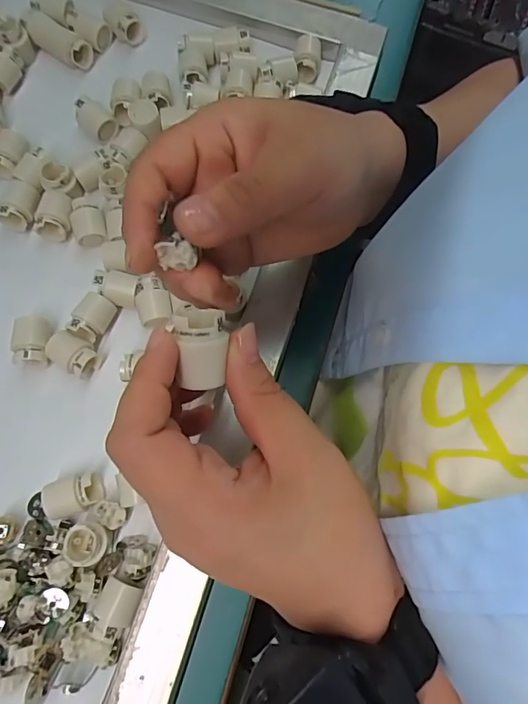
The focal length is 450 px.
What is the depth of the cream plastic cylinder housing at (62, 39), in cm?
32.6
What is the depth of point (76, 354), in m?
0.257
